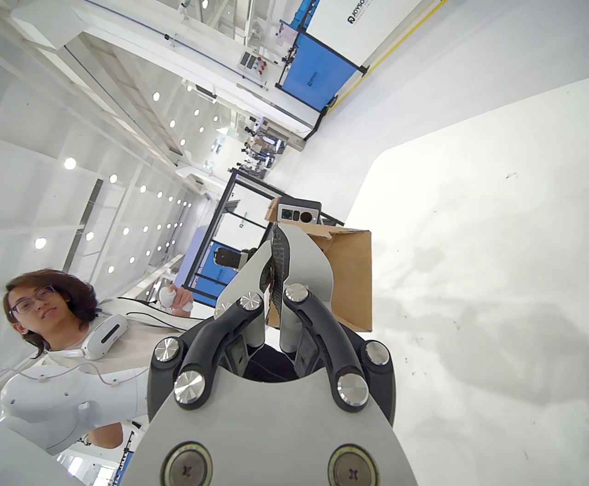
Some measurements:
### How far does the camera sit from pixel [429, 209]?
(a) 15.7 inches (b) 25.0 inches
a

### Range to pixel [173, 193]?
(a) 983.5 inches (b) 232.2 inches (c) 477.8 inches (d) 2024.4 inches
b

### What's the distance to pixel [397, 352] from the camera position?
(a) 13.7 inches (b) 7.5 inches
a

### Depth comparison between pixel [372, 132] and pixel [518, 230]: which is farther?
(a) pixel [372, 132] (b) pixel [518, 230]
a

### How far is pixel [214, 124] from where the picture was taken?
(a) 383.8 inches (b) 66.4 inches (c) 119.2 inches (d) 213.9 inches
d

